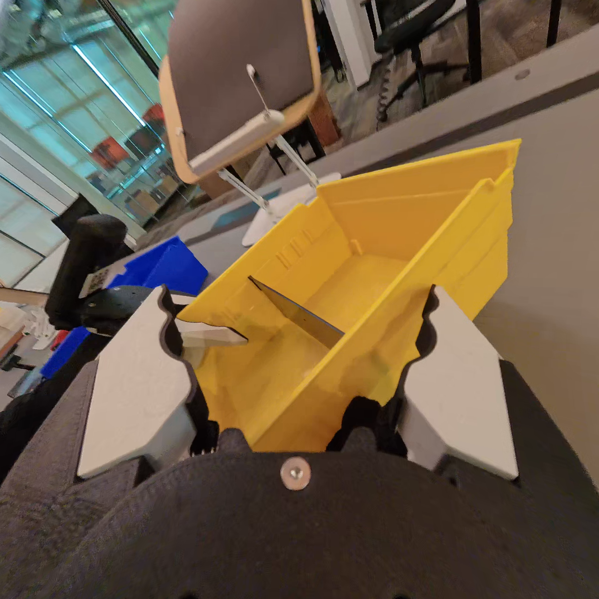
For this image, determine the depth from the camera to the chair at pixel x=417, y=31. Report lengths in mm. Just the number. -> 1755
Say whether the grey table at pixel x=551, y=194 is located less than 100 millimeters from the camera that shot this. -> no
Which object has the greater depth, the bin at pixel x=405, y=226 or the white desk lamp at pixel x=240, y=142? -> white desk lamp
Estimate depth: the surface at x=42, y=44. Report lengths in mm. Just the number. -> 3797
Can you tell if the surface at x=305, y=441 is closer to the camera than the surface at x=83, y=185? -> yes
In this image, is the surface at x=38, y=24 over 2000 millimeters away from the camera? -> yes
